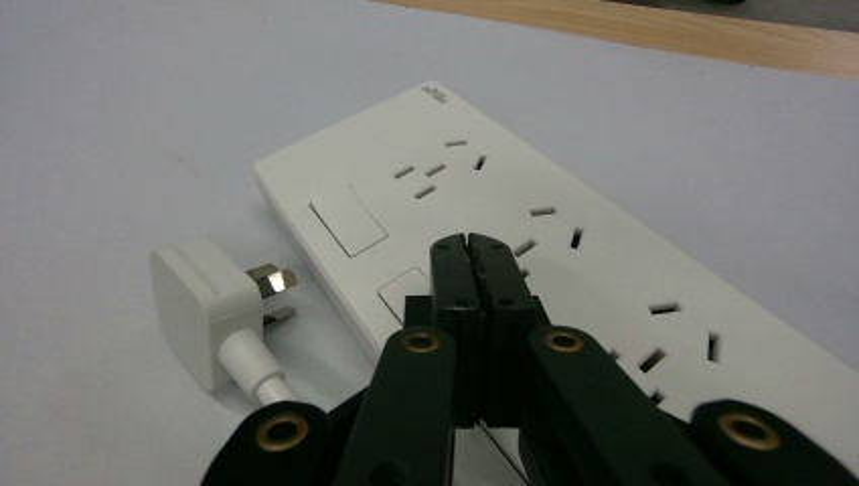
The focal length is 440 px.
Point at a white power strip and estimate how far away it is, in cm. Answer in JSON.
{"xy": [416, 175], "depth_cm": 15.1}
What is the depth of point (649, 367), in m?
0.105
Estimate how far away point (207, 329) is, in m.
0.112
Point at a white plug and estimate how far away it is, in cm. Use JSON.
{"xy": [209, 296], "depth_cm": 11.2}
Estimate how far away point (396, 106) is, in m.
0.179
